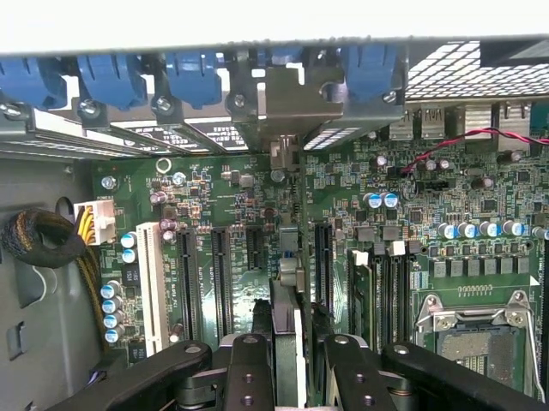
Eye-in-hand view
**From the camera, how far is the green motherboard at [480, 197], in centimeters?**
About 20.5 centimeters.

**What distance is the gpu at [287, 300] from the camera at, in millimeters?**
About 143 millimeters.

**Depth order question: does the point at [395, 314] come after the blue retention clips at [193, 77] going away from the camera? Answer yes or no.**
Yes.

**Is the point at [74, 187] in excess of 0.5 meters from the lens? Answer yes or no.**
No.

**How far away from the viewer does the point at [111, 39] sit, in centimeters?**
About 4.9 centimeters.

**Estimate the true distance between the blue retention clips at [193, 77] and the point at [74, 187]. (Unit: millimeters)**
About 150 millimeters.

